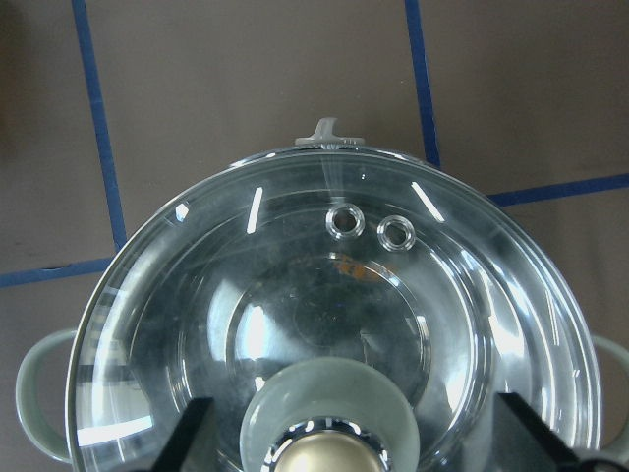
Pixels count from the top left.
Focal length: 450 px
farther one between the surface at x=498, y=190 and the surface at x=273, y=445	The surface at x=498, y=190
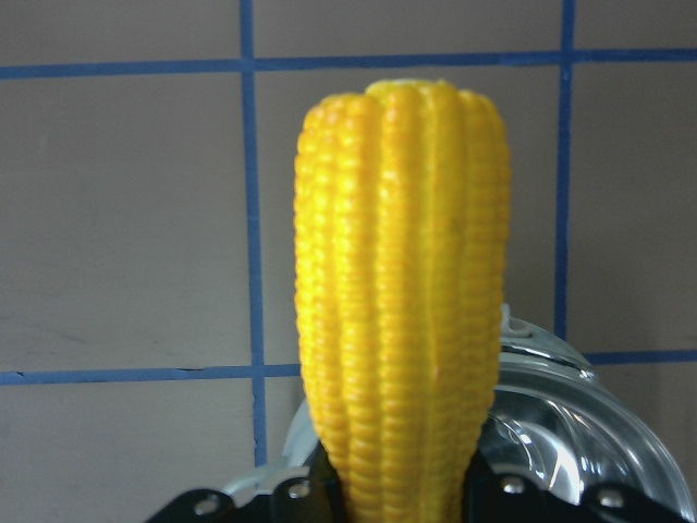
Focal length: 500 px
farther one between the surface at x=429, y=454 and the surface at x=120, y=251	The surface at x=120, y=251
